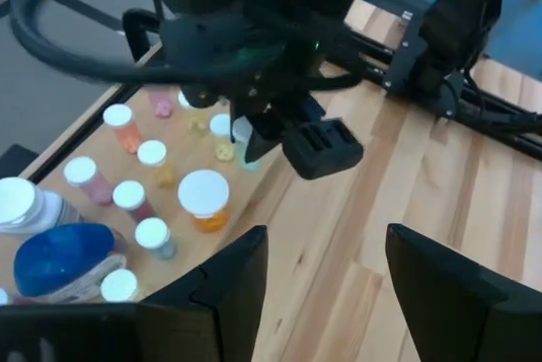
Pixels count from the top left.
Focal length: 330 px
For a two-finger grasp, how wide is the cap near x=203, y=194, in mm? 45 millimetres
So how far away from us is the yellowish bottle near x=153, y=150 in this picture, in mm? 316 millimetres
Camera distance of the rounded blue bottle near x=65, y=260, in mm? 238 millimetres
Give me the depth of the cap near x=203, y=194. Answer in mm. 299 millimetres
